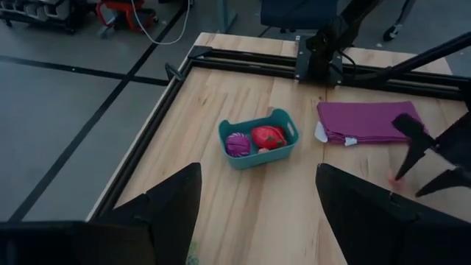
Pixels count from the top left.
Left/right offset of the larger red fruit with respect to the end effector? With respect to the gripper tips, the lateral displacement of the larger red fruit is 5.4 cm to the right.
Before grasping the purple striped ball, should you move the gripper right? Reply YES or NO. NO
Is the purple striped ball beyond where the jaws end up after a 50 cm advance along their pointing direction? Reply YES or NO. NO
